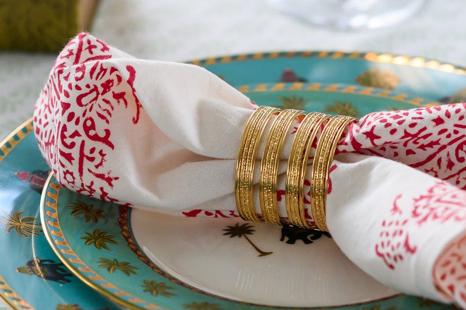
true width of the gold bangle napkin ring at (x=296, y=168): 1.8 in
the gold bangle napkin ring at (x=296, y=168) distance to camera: 29.0 in
